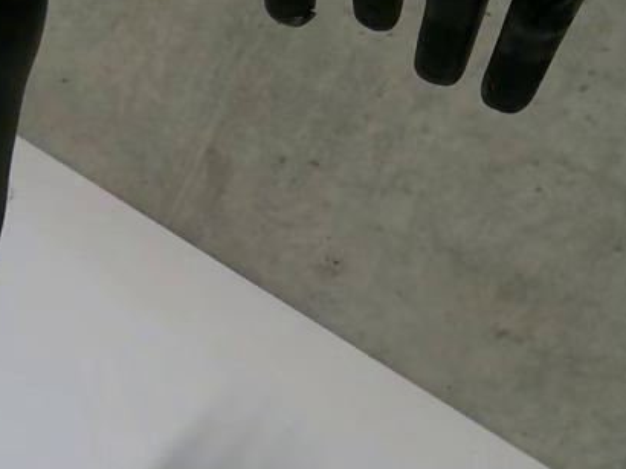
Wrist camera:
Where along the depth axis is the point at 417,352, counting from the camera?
Somewhere near 28.1 in.
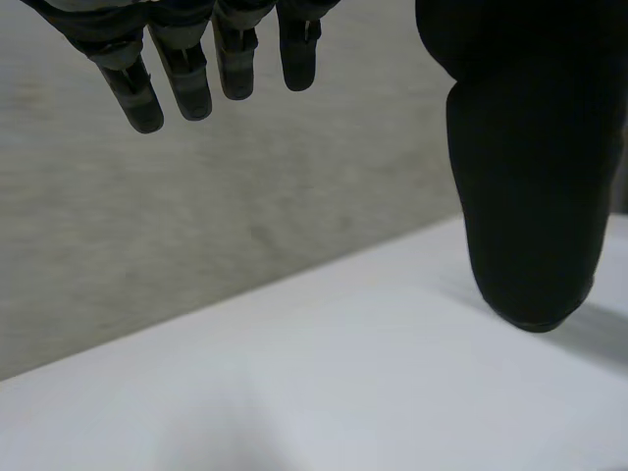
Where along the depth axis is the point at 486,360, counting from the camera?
Somewhere near 16.6 in.
